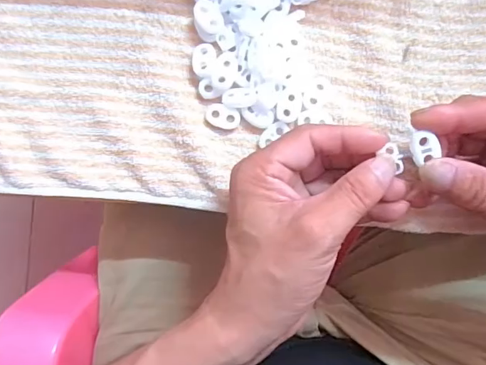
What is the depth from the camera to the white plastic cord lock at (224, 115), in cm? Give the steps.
Edge pixels: (204, 117), (240, 117)
Actual size across the view ≈ 2.3 cm
Apparent size = 240 - 204 = 36 px
Focal length ≈ 430 px
Depth = focal length × actual size / apparent size = 430 × 2.3 / 36 = 27.5 cm
